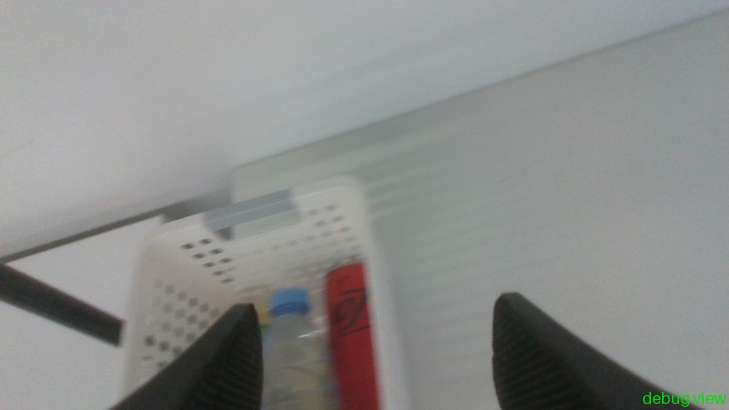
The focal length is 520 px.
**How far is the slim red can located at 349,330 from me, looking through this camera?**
42 centimetres

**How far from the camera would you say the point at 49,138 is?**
52 centimetres

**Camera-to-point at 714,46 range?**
52 centimetres

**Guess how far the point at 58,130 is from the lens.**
51 centimetres

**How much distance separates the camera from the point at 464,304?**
47 centimetres

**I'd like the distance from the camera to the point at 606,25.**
51 centimetres

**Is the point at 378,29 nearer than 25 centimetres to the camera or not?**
nope

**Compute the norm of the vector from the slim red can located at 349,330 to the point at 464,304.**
11 centimetres

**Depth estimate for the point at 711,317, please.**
40 centimetres

